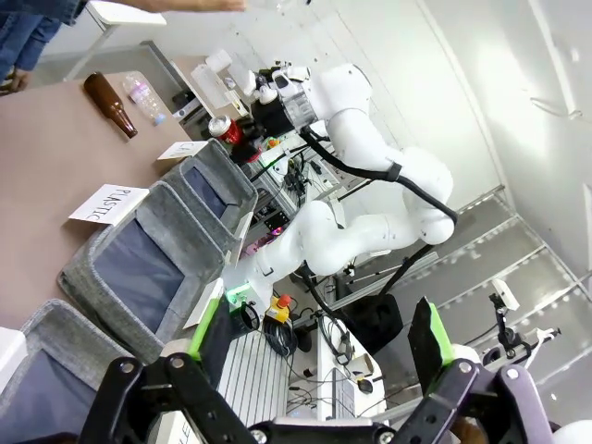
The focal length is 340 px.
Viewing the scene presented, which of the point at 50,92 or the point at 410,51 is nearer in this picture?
the point at 50,92

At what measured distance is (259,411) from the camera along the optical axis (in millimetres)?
857

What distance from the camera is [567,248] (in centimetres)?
235.3

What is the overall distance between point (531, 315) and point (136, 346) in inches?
117.36

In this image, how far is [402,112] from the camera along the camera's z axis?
317.2cm

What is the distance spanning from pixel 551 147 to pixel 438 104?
52.38 inches

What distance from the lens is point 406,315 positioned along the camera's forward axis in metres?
3.11

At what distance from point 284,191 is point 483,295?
213.7 cm

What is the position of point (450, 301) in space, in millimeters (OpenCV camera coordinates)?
(1477, 712, 2949)

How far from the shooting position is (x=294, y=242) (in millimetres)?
954

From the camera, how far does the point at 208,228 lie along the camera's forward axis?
731 millimetres

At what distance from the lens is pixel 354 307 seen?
9.276 feet

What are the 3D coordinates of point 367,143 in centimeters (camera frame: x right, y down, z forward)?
(13.9, -16.2, 62.9)

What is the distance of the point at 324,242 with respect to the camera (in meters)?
0.88

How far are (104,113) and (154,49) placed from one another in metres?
2.92

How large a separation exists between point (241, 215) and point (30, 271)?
61.4 cm

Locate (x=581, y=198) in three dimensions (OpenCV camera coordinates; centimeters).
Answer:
(220.6, -22.2, 191.7)

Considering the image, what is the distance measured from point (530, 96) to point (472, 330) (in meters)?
2.04

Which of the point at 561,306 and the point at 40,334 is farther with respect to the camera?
the point at 561,306

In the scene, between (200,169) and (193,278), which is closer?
(193,278)

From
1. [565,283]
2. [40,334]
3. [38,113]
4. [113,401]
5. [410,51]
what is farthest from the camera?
[410,51]

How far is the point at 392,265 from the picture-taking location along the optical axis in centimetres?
376.6

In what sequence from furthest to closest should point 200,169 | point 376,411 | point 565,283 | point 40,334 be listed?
point 565,283
point 376,411
point 200,169
point 40,334
